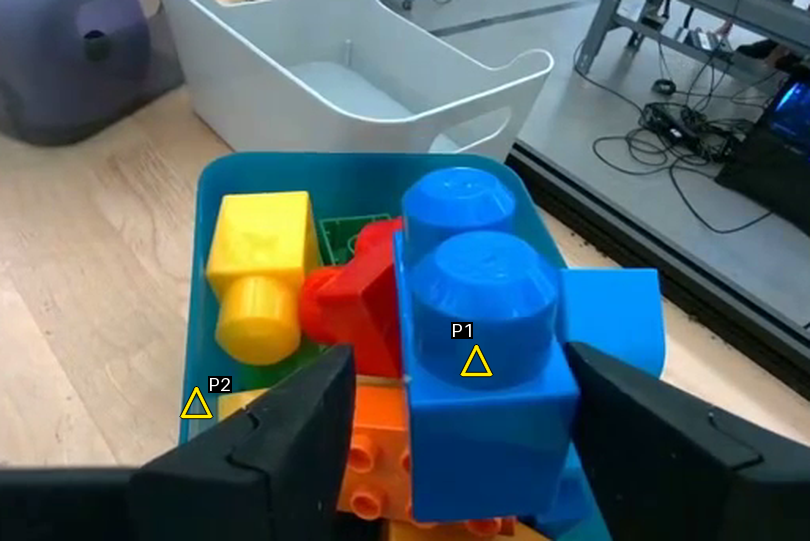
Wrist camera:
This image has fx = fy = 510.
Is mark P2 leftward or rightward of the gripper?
left
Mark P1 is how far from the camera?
around 86 millimeters
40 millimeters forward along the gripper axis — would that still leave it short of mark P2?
no
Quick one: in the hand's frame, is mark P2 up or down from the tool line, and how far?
25 millimeters down
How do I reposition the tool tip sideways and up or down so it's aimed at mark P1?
1 millimeter to the right and 12 millimeters up
